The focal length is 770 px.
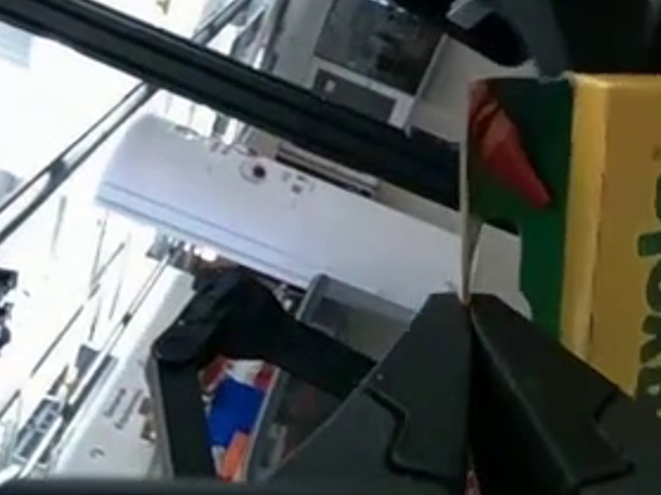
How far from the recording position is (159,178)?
14.310 feet

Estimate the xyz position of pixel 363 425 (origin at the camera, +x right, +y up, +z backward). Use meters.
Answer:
(0.003, -0.015, -0.069)

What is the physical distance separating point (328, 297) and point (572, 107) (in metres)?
1.612

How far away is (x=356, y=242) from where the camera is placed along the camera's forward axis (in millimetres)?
4341

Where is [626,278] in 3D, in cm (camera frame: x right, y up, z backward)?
(4.5, -0.5, -11.4)

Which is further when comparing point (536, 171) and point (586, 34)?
point (586, 34)

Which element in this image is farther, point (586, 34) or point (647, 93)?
point (586, 34)

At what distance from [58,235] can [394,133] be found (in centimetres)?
449.0

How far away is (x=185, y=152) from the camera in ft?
14.403

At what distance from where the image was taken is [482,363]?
87 mm

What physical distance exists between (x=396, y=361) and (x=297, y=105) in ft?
1.746

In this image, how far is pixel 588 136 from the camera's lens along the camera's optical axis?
0.104 meters

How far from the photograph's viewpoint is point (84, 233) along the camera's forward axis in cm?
489.0

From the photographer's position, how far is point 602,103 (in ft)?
0.337

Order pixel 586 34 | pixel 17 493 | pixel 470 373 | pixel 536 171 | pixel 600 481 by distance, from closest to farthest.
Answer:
pixel 17 493 < pixel 600 481 < pixel 470 373 < pixel 536 171 < pixel 586 34

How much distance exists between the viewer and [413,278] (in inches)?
170.72

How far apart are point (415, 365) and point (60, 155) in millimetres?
4145

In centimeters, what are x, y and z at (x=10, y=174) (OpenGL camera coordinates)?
(-161.5, 38.0, -403.6)

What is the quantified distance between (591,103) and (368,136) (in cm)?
49.9

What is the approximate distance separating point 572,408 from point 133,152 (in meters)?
4.487

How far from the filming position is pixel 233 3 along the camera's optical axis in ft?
15.386

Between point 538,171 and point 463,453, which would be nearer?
point 463,453

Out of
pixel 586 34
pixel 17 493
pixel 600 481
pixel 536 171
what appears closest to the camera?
pixel 17 493
